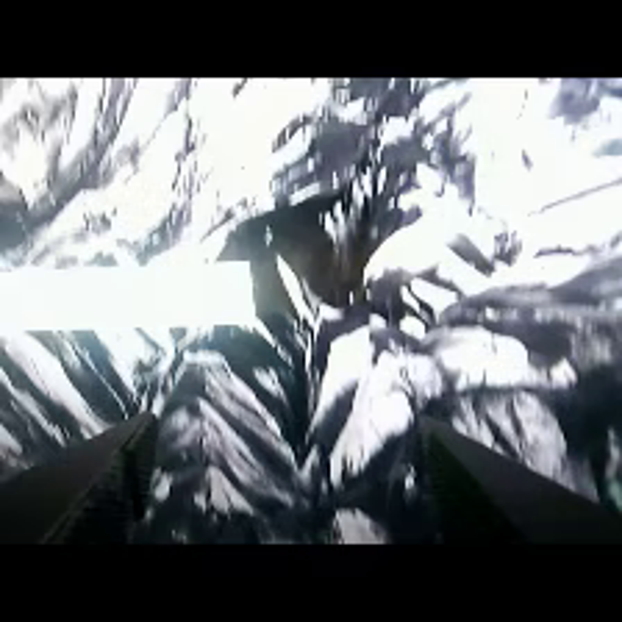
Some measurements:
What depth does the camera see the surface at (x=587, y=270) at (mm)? Close to 267mm.
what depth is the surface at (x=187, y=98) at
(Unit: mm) 272mm.
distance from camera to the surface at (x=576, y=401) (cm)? Depth: 28.4cm.
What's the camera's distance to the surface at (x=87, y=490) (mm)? 118mm, roughly.
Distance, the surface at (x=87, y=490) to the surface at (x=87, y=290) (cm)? ~20.6cm
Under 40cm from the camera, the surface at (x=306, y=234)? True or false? True.
